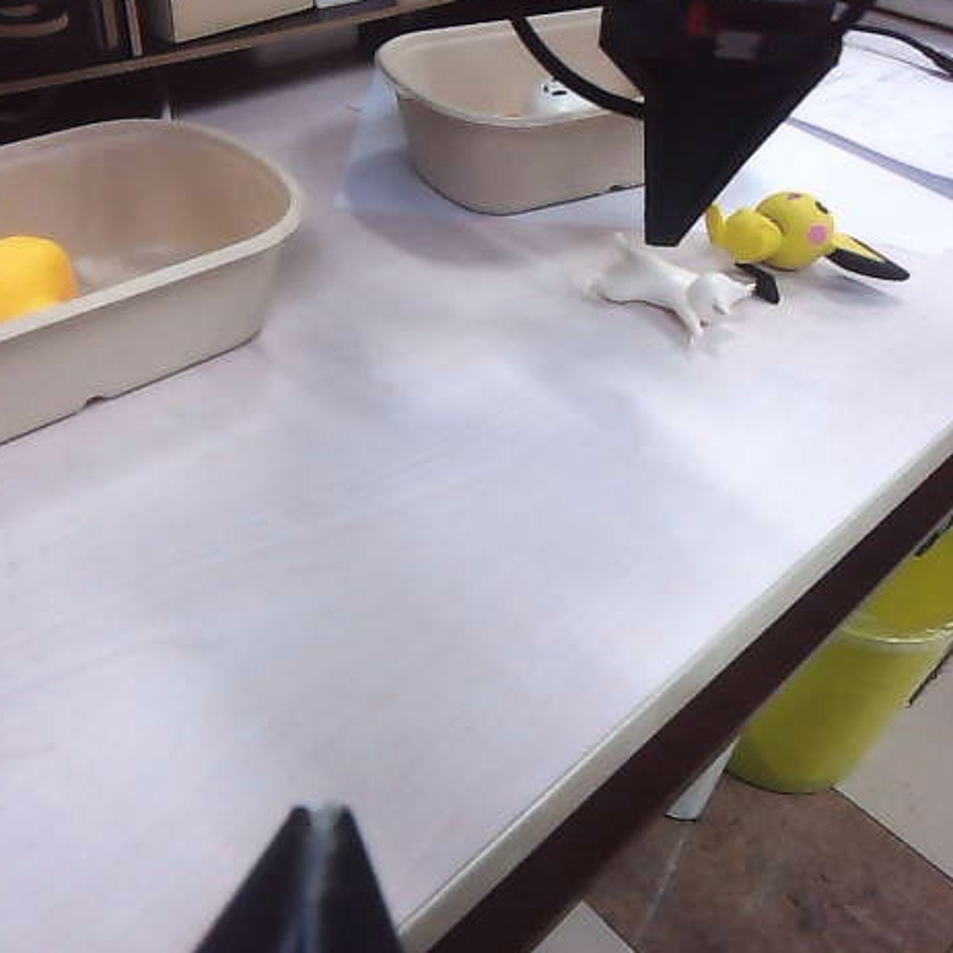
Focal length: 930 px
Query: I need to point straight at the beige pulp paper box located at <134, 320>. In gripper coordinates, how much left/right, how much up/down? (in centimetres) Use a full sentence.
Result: To center the beige pulp paper box located at <134, 320> on the tool axis, the gripper moves 7.9 cm to the left and 2.0 cm down.
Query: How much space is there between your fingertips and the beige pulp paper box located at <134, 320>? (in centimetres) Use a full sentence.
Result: The straight-line distance between the gripper tips and the beige pulp paper box located at <134, 320> is 22.2 cm.
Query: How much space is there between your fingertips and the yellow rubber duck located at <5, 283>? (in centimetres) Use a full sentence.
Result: The straight-line distance between the gripper tips and the yellow rubber duck located at <5, 283> is 25.4 cm.
